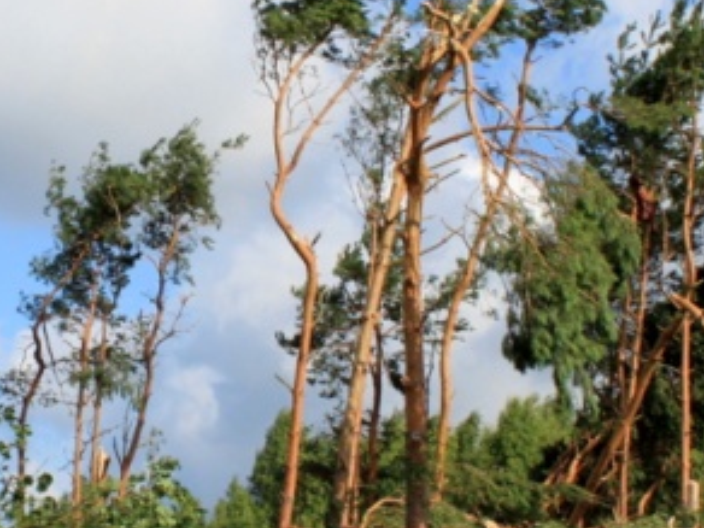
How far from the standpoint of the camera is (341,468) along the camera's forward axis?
20444 mm

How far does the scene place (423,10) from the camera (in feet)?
57.0

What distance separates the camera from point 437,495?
19.5 m

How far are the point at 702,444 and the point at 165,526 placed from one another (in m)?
13.2

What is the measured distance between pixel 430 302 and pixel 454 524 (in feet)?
29.9

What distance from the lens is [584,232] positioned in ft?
52.0

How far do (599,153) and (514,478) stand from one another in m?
5.38

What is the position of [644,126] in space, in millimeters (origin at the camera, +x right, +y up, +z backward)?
(3538, 1663, -22559)

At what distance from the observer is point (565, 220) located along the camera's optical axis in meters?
15.9

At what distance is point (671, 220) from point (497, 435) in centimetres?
1403

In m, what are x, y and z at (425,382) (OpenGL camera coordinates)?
(0.66, -1.07, -16.44)

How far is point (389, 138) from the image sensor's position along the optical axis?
2329 centimetres

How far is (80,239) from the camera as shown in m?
29.7

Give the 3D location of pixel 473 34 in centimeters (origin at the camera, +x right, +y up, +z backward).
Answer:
(108, 206, -1653)

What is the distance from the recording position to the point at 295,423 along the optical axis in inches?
969

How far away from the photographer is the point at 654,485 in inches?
968

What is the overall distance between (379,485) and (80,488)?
303 inches

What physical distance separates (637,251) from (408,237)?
8.43ft
